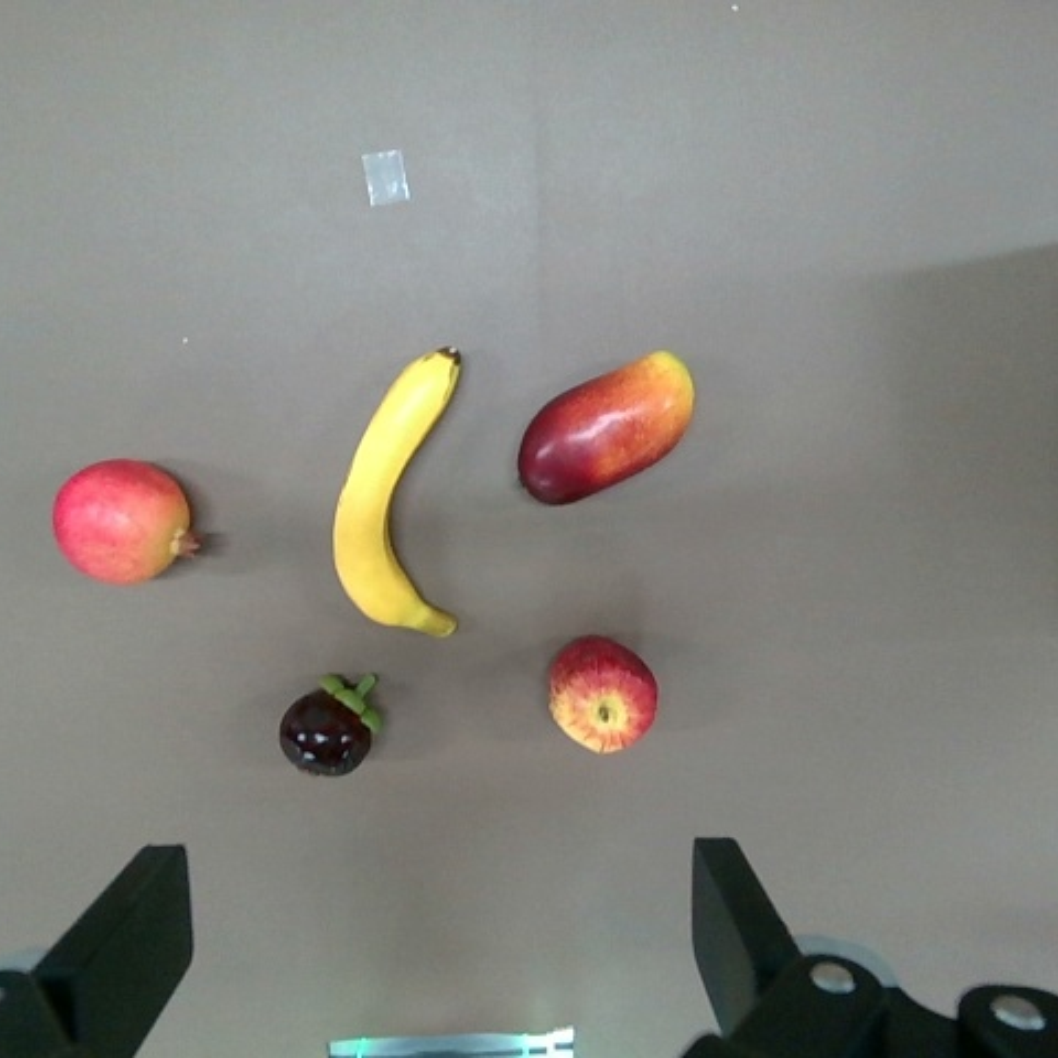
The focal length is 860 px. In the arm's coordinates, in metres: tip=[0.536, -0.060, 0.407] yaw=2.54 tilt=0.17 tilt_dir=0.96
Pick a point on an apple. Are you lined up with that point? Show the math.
Apple: at (602, 693)
Where the gripper would land: (485, 472)
Error right in the image ~ 0.072 m
Error up in the image ~ -0.131 m
Image right, in the arm's axes = (cos(yaw), sin(yaw)) = (cos(2.54), sin(2.54)) = (-0.824, 0.566)
Image up, in the arm's axes = (-sin(yaw), cos(yaw)) = (-0.566, -0.824)
Move = error right * image right + error up * image up = 0.072 * (-0.824, 0.566) + (-0.131) * (-0.566, -0.824) = (0.015, 0.149) m
Goal = tip + move = (0.536, -0.060) + (0.015, 0.149) = (0.551, 0.089) m
Distance to move = sqrt(0.015**2 + 0.149**2) = 0.150 m
Lined up (within 0.02 m)? 0.150 >= 0.02, so no
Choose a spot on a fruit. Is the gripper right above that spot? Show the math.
Fruit: at (325, 732)
Where the gripper would land: (485, 472)
Error right in the image ~ -0.107 m
Error up in the image ~ -0.160 m
Image right, in the arm's axes = (cos(yaw), sin(yaw)) = (cos(2.54), sin(2.54)) = (-0.824, 0.566)
Image up, in the arm's axes = (-sin(yaw), cos(yaw)) = (-0.566, -0.824)
Move = error right * image right + error up * image up = -0.107 * (-0.824, 0.566) + (-0.160) * (-0.566, -0.824) = (0.179, 0.071) m
Goal = tip + move = (0.536, -0.060) + (0.179, 0.071) = (0.715, 0.011) m
Distance to move = sqrt(0.179**2 + 0.071**2) = 0.193 m
Lined up (within 0.02 m)? 0.193 >= 0.02, so no
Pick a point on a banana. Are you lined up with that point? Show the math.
Banana: at (369, 503)
Where the gripper would land: (485, 472)
Error right in the image ~ -0.074 m
Error up in the image ~ -0.013 m
Image right, in the arm's axes = (cos(yaw), sin(yaw)) = (cos(2.54), sin(2.54)) = (-0.824, 0.566)
Image up, in the arm's axes = (-sin(yaw), cos(yaw)) = (-0.566, -0.824)
Move = error right * image right + error up * image up = -0.074 * (-0.824, 0.566) + (-0.013) * (-0.566, -0.824) = (0.068, -0.031) m
Goal = tip + move = (0.536, -0.060) + (0.068, -0.031) = (0.604, -0.091) m
Distance to move = sqrt(0.068**2 + (-0.031)**2) = 0.075 m
Lined up (within 0.02 m)? 0.075 >= 0.02, so no
